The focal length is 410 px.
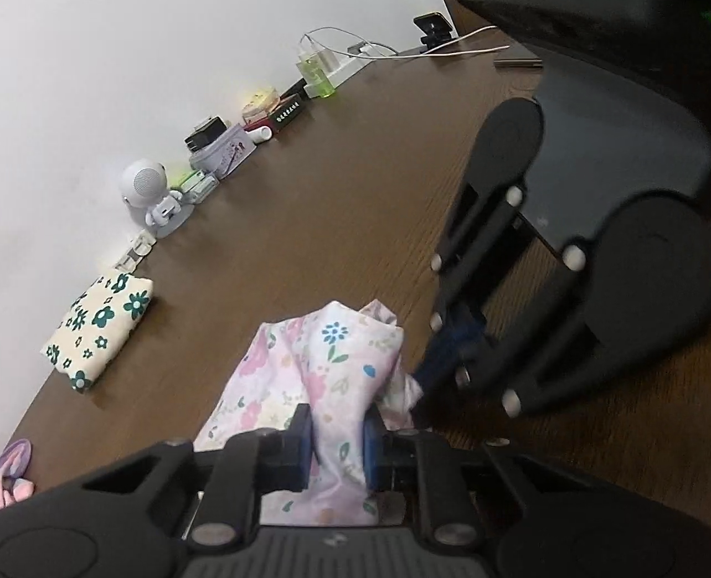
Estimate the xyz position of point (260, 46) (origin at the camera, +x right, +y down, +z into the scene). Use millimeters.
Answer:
(-202, -542, 781)

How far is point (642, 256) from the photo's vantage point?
93 millimetres

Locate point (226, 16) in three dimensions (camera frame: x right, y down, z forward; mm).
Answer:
(-265, -588, 706)

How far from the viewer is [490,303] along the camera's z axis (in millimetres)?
223

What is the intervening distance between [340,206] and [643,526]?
364 mm

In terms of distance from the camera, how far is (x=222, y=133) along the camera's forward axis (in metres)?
0.686

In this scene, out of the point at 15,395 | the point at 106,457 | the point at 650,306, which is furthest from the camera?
the point at 15,395

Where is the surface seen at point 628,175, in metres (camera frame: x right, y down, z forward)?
(0.082, -0.035, 0.100)

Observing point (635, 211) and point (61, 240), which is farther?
point (61, 240)

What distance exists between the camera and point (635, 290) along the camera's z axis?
9.2 cm

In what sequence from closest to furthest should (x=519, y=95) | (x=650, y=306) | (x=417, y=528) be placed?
(x=417, y=528) < (x=650, y=306) < (x=519, y=95)

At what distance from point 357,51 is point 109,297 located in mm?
735

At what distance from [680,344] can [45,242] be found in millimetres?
731

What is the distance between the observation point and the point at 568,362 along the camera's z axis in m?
0.112

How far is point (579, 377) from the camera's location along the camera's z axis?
10.3cm

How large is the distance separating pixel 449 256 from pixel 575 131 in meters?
0.077

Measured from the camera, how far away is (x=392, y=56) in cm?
79.9

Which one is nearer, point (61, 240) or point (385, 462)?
point (385, 462)

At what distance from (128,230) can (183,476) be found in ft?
2.203

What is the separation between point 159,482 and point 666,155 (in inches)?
5.85

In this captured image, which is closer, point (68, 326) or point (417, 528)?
point (417, 528)

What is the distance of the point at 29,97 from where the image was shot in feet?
1.507

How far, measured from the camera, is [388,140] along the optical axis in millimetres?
451
